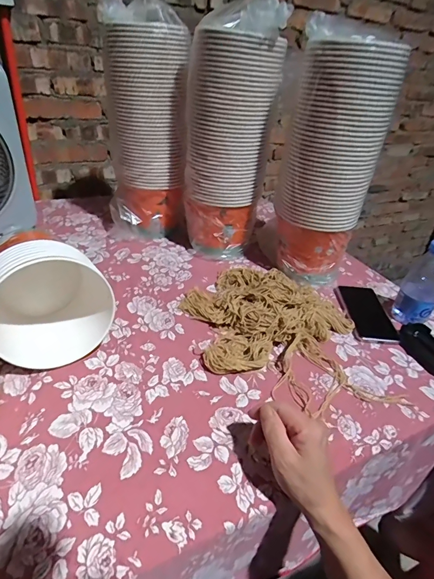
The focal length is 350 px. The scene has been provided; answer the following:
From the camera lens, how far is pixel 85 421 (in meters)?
0.444

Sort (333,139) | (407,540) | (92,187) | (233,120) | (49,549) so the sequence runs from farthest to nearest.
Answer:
(92,187) > (407,540) > (233,120) > (333,139) > (49,549)

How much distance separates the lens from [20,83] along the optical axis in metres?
0.973

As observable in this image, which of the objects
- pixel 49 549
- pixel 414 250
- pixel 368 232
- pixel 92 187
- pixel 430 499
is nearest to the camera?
pixel 49 549

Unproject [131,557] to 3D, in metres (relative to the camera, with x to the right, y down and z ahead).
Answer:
(-0.080, 0.253, 0.330)

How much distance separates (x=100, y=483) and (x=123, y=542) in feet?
0.216

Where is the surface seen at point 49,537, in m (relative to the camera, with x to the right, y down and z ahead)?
(-0.162, 0.240, 0.338)

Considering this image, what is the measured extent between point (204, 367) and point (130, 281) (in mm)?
276

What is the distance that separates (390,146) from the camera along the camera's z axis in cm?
180.1

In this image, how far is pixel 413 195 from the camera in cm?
200.7

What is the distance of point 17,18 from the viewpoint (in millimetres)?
918

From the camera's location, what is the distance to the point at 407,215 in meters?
2.072

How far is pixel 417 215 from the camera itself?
209.4 cm

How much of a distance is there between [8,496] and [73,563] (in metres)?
0.101

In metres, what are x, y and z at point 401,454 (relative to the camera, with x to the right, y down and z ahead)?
(0.258, 0.230, 0.487)

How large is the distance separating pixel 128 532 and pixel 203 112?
26.44 inches

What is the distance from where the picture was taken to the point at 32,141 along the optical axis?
1062mm

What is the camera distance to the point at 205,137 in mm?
694

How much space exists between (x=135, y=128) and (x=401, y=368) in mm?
693

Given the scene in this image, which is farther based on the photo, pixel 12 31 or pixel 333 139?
pixel 12 31

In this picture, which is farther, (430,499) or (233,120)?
(430,499)

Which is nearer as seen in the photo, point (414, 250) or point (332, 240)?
point (332, 240)

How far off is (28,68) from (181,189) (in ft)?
1.941
